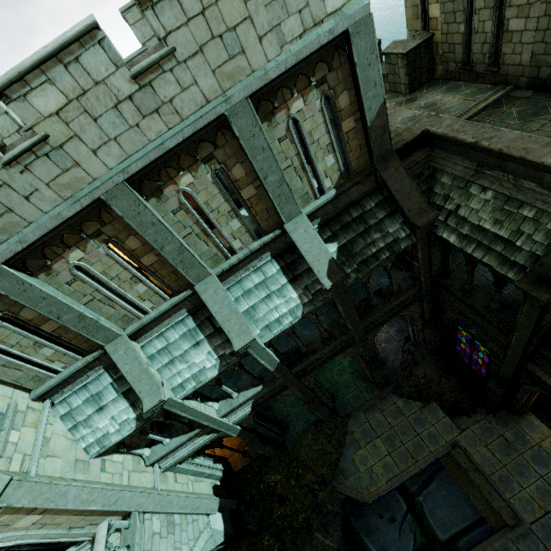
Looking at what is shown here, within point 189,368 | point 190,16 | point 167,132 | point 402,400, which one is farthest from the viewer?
point 402,400

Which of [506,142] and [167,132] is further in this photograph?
[506,142]

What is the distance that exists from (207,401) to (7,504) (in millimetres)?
5490

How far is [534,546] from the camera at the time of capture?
9.99m

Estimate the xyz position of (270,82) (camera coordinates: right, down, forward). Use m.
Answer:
(-0.10, -4.15, 6.13)

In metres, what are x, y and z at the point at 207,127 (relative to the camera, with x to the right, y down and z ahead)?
(-1.48, -3.24, 6.26)

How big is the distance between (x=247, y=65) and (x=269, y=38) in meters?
0.66

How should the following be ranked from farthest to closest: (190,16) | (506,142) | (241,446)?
(241,446) > (506,142) > (190,16)

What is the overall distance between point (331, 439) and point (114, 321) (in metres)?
11.7

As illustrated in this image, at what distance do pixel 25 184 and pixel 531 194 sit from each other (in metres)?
11.0

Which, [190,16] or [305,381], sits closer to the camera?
[190,16]

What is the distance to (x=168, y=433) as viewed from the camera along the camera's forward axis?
1135cm

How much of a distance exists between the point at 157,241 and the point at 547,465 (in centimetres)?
1611

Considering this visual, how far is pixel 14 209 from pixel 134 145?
268cm

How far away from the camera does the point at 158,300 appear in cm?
858

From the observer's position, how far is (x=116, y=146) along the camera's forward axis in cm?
574

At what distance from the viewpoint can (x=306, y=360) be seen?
36.8 ft

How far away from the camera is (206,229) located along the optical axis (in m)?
7.74

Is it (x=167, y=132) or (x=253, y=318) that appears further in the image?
(x=253, y=318)

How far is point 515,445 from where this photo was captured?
1163 centimetres

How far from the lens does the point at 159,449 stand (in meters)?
11.1

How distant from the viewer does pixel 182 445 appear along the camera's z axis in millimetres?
11366

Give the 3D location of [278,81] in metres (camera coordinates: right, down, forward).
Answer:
(0.07, -4.26, 6.26)
